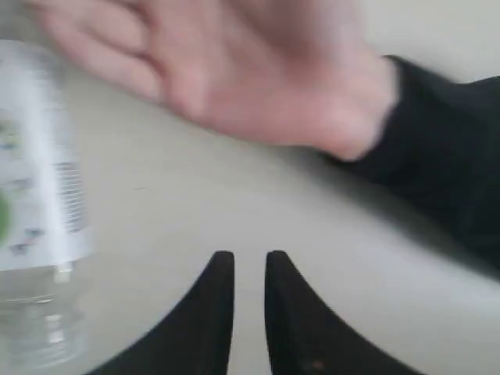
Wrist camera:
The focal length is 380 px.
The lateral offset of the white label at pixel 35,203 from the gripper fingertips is 5.3 in to the left.
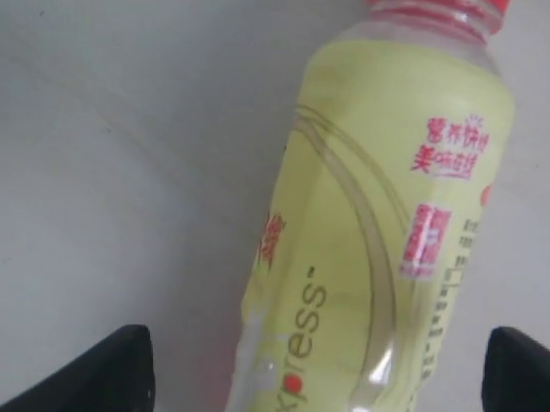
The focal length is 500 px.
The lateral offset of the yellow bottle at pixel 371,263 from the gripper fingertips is 0.5 in to the right.
